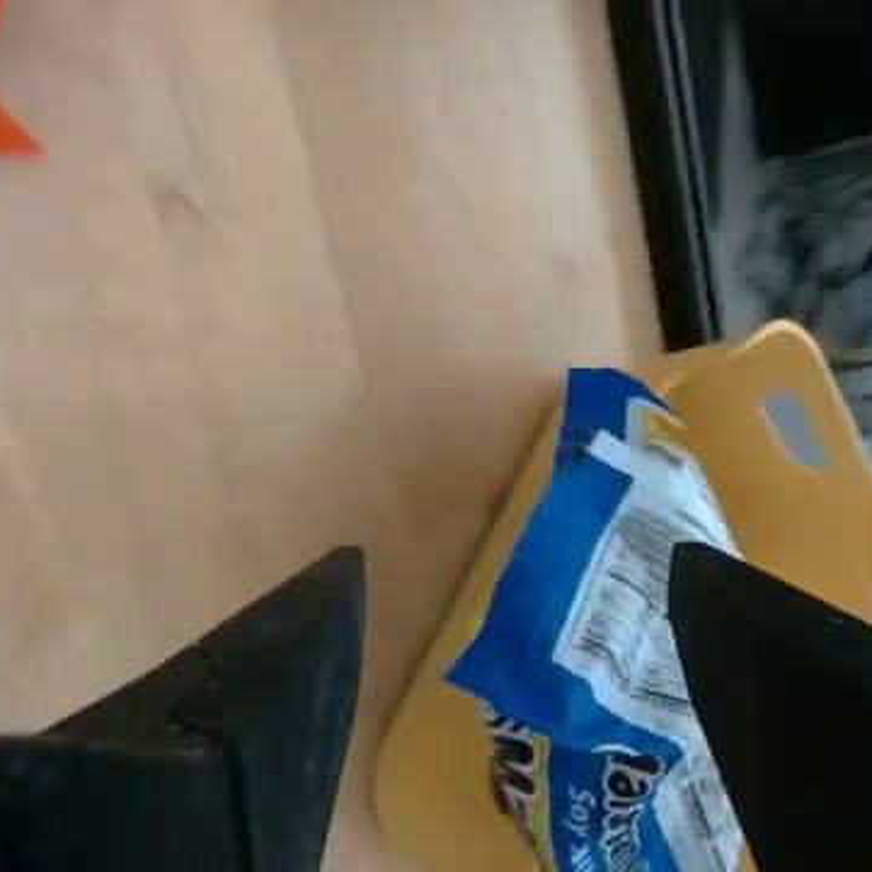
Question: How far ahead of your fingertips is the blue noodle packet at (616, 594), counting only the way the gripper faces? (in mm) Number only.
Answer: 42

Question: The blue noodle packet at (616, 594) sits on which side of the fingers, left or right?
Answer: right

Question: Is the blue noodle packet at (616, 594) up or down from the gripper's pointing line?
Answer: down

